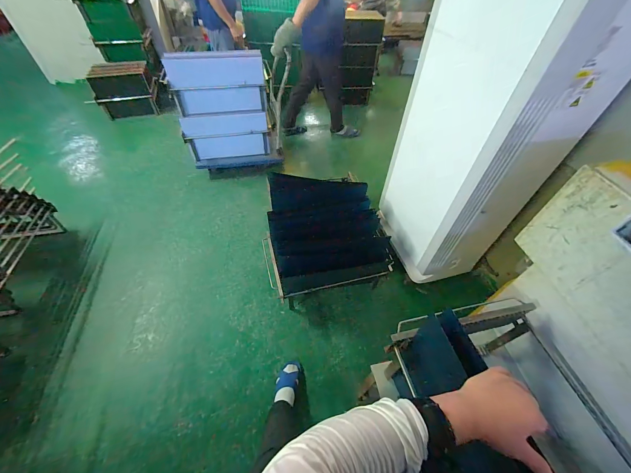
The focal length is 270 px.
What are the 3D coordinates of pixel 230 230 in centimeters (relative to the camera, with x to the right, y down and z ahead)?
(-59.7, -4.1, 188.3)

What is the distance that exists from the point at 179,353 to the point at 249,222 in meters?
0.921

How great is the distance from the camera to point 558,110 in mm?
850

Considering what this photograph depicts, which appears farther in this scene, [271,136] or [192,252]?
[271,136]

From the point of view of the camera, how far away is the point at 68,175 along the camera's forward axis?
2.134m

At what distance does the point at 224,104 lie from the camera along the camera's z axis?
187.9 centimetres

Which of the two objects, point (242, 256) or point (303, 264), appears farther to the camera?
point (242, 256)

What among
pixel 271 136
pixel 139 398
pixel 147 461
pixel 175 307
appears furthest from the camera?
pixel 271 136

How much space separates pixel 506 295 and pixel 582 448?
15.52 inches

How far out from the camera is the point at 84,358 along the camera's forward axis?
1319 mm

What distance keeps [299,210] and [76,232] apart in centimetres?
151.4

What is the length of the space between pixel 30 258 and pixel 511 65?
7.530ft

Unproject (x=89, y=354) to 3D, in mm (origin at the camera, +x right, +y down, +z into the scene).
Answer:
(-1125, 585, 1333)

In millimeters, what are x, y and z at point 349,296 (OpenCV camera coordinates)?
(189, 340, 1506)

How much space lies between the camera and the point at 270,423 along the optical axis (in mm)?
1150

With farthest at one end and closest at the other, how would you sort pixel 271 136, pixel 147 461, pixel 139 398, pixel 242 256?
pixel 271 136 > pixel 242 256 > pixel 139 398 > pixel 147 461

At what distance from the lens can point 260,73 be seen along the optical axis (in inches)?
71.10

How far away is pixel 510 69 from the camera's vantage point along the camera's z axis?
2.690 feet

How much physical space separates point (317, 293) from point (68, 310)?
4.321 ft

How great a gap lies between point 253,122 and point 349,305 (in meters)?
1.506

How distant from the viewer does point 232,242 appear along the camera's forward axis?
182.5cm

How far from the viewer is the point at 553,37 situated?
0.685 m

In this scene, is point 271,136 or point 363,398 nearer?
point 363,398
